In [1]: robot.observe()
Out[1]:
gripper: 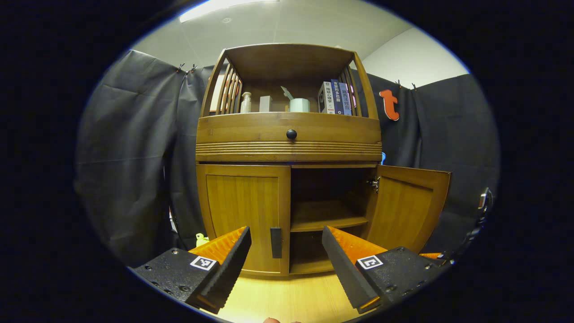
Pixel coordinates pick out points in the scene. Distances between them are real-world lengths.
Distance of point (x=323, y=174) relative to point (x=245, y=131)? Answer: about 45.1 centimeters
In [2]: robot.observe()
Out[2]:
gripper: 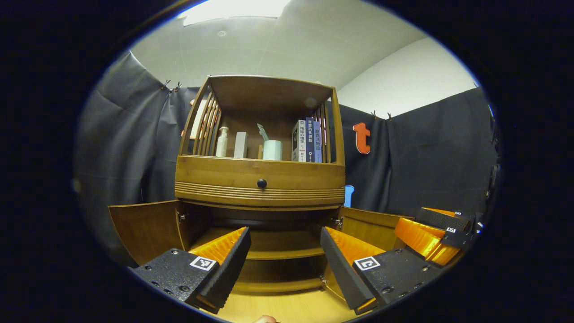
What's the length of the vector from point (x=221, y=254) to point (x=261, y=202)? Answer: about 18.5 centimeters
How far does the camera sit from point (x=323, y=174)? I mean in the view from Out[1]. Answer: about 66.3 centimeters
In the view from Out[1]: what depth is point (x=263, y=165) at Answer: about 35.1 centimeters
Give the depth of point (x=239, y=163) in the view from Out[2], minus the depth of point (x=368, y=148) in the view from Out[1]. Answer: -7.5 centimeters
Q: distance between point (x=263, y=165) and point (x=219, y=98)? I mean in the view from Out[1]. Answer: about 38.2 centimeters
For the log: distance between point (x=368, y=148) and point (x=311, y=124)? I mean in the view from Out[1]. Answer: about 17.3 centimeters
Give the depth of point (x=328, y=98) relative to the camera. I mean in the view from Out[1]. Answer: about 52.3 centimeters
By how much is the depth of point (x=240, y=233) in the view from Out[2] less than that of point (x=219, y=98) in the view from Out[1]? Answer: 34.3 centimeters
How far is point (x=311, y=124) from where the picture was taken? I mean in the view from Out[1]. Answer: about 34.5 centimeters
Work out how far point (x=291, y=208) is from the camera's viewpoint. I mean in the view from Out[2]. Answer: about 28.9 centimeters
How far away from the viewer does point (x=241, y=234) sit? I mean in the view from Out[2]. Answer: about 12.7 centimeters
